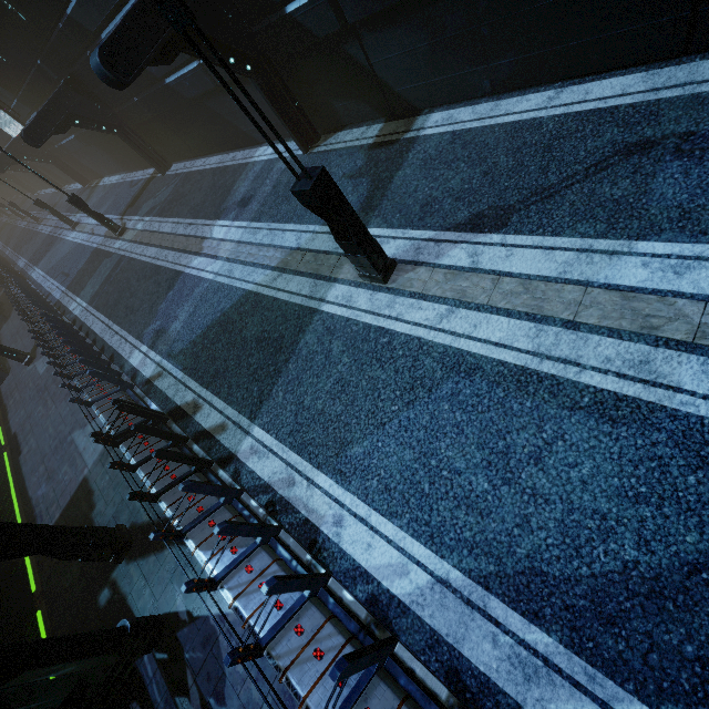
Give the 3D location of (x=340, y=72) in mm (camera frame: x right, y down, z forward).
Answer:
(-359, -7319, 9203)

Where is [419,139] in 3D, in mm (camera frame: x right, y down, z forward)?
(1577, -5242, 8625)

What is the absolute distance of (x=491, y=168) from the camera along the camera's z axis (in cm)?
698

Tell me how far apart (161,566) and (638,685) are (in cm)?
750

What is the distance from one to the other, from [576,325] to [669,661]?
3630 mm

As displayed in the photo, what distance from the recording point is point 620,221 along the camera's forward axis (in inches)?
205

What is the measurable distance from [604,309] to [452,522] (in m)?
3.49

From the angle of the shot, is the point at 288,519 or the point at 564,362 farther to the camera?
the point at 288,519

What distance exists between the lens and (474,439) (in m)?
4.95

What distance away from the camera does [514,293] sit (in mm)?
5559

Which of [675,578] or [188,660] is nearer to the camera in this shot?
[675,578]

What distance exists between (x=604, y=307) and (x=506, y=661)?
4.41 metres

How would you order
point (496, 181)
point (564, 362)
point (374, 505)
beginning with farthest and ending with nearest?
point (496, 181)
point (374, 505)
point (564, 362)

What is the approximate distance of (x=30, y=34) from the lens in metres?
14.8

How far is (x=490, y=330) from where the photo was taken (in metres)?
5.52

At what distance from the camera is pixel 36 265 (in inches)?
1061

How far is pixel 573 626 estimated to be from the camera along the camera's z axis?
3.65 m

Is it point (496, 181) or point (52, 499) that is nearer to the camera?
point (496, 181)

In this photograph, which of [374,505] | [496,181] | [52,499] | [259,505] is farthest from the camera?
[52,499]

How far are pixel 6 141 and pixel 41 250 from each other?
1402 cm

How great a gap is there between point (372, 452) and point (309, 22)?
9.63 meters

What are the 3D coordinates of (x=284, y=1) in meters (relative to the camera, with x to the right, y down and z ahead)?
(-1.60, -8.04, 8.08)

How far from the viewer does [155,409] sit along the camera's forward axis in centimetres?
947
